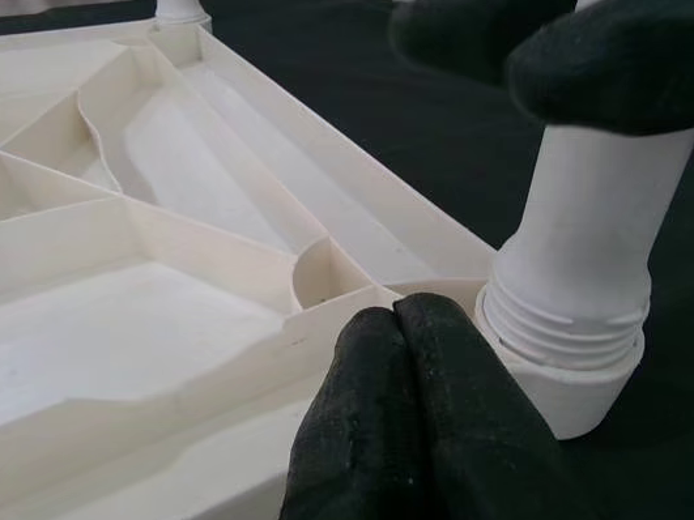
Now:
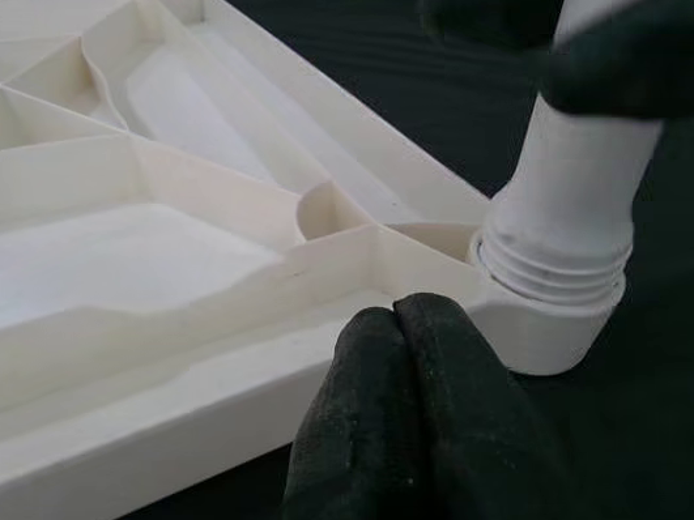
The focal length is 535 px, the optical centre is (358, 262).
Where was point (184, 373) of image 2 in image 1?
[186, 454]
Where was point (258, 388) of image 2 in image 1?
[261, 473]
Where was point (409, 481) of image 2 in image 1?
on the gripper
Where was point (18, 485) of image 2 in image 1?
out of view
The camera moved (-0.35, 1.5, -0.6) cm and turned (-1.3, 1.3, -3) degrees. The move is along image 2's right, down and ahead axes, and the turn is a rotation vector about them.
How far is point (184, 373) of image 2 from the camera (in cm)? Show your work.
Match in image 1: (186, 454)
Lens distortion: small
Without the rotation = (186, 454) rotated by (1.3, -1.3, 3) degrees = (164, 432)
Shift in y = 432 - 373 = 59 px
Pixels from centre = 432 - 262 = 170 px
Depth = (focal length * move down - pixels from centre * move ahead) / shift = (535 * 1.5 - 170 * (-0.6)) / 59 = (802.5 - (-102)) / 59 = 904.5 / 59 = 15.3 cm
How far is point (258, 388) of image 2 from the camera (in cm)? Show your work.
Match in image 1: (261, 473)
Lens distortion: small
Without the rotation = (261, 473) rotated by (1.3, -1.3, 3) degrees = (239, 454)
Shift in y = 454 - 388 = 66 px
Pixels from centre = 454 - 262 = 192 px
Depth = (focal length * move down - pixels from centre * move ahead) / shift = (535 * 1.5 - 192 * (-0.6)) / 66 = (802.5 - (-115.2)) / 66 = 917.7 / 66 = 13.9 cm
